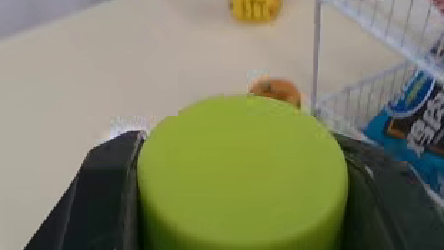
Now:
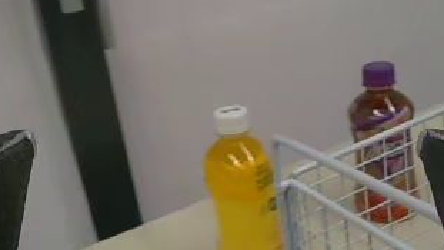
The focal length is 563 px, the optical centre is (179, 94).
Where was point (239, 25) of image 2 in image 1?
out of view
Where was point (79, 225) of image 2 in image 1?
out of view
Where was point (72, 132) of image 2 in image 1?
out of view
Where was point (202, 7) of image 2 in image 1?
out of view
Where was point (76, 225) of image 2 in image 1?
out of view
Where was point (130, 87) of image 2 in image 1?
out of view
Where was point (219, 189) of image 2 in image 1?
out of view
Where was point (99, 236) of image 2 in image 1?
out of view
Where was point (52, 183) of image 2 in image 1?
out of view
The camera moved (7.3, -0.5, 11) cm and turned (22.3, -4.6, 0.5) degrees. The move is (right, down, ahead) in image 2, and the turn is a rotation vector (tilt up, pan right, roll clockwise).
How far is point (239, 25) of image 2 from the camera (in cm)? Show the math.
In image 1: out of view, so can't triangulate
Depth: about 75.9 cm
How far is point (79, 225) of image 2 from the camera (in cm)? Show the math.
In image 1: out of view, so can't triangulate
Depth: about 74.1 cm
